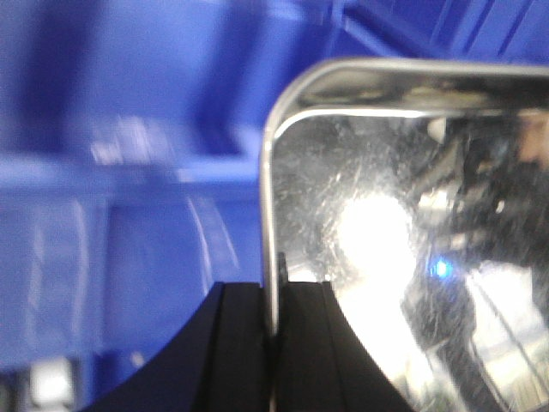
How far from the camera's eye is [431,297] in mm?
161

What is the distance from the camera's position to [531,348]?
0.175m

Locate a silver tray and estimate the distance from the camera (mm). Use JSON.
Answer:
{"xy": [386, 241], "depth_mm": 158}

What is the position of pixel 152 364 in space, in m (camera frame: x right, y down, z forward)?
(-0.019, 0.030, 0.074)

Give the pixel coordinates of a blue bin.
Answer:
(129,172)

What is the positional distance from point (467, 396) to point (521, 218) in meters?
0.075

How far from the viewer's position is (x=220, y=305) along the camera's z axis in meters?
0.097

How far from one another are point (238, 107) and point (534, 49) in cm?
43.9

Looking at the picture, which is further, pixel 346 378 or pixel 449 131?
pixel 449 131

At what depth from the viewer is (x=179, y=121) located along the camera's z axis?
0.545m

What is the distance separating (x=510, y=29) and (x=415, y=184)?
0.538 metres

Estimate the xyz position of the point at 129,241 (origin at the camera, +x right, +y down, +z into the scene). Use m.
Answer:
(-0.089, 0.036, 0.284)

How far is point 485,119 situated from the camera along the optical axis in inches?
6.79

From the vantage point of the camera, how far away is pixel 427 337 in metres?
0.158

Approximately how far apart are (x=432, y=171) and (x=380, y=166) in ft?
0.075

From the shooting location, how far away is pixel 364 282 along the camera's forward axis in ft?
0.506

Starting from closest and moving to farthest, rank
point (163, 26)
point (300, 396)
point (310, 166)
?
point (300, 396) < point (310, 166) < point (163, 26)

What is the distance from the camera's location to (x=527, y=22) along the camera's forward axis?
0.585 metres
